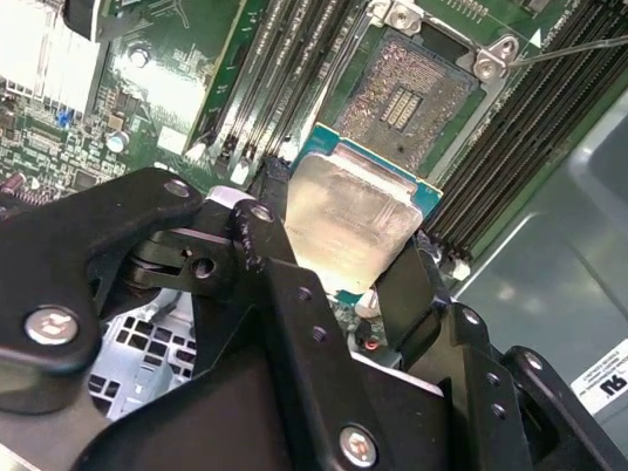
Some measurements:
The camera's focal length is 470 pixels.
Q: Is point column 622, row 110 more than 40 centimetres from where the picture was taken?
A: No.
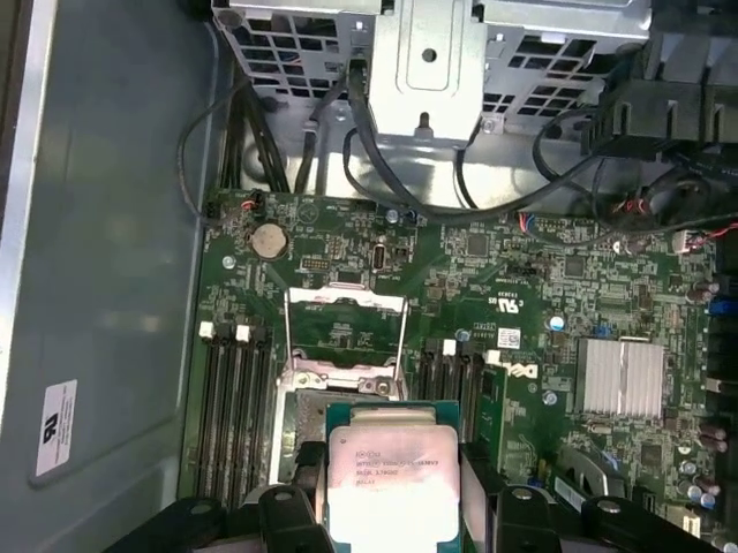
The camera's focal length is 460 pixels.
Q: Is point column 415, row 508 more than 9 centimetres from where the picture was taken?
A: Yes.
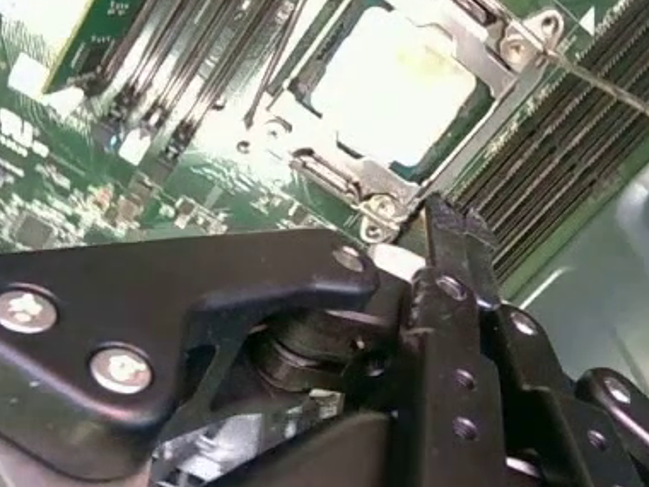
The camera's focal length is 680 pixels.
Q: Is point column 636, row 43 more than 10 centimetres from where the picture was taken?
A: Yes.
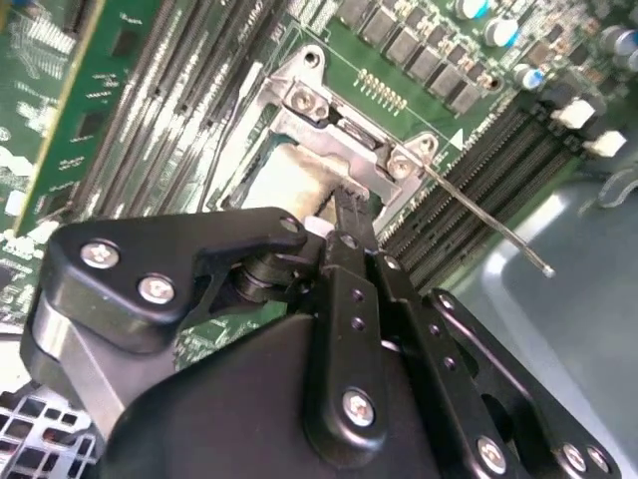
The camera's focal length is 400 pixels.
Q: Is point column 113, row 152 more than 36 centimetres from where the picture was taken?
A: No.
